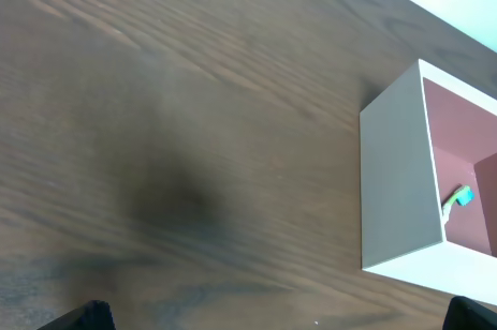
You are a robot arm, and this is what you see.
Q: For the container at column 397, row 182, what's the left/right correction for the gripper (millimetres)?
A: 114 millimetres right
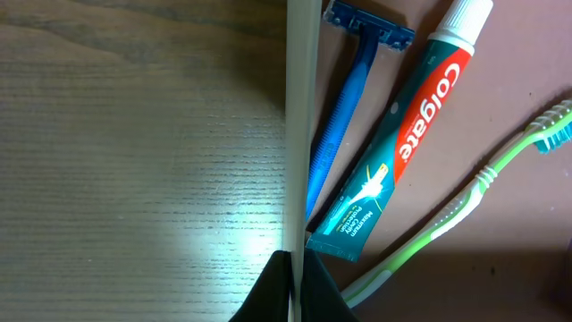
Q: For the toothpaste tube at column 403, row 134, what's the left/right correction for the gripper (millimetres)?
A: 57 millimetres right
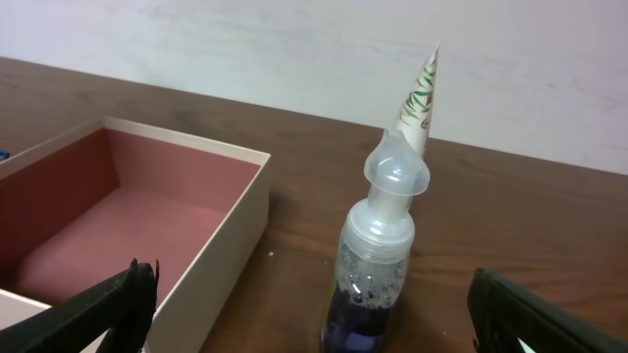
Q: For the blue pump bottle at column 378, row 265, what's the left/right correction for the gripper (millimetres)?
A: 36 millimetres right
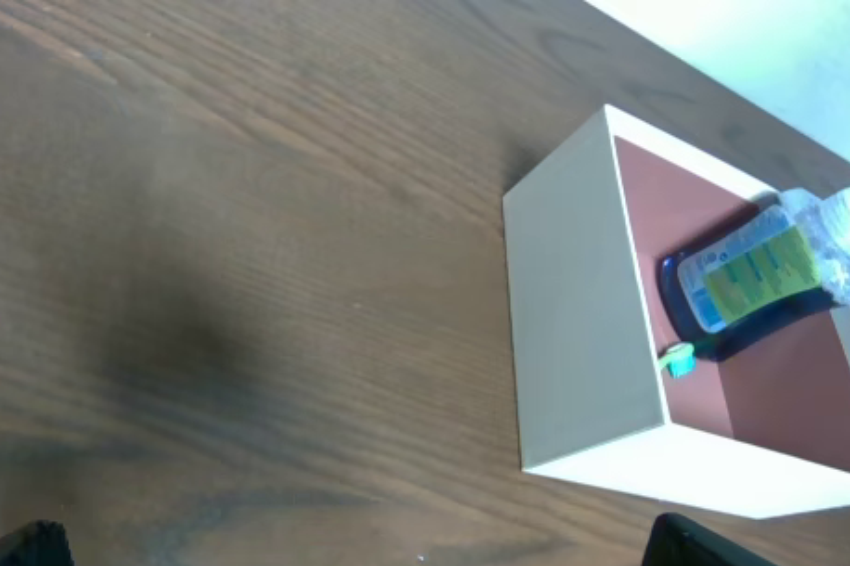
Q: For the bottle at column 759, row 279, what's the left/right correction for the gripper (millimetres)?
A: 256 millimetres right
